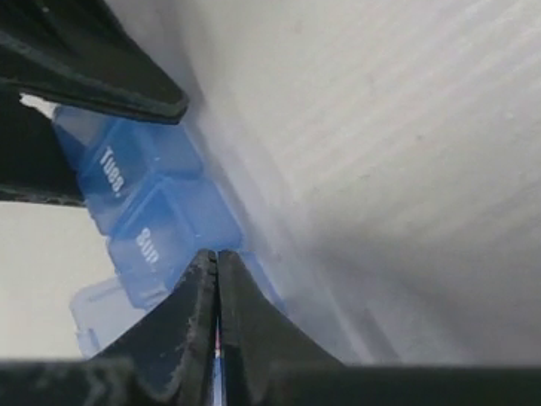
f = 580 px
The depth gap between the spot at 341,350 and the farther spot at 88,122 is 38 mm.
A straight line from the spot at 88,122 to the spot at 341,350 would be 113 mm long.
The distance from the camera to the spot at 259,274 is 171 mm.
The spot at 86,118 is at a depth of 197 mm.
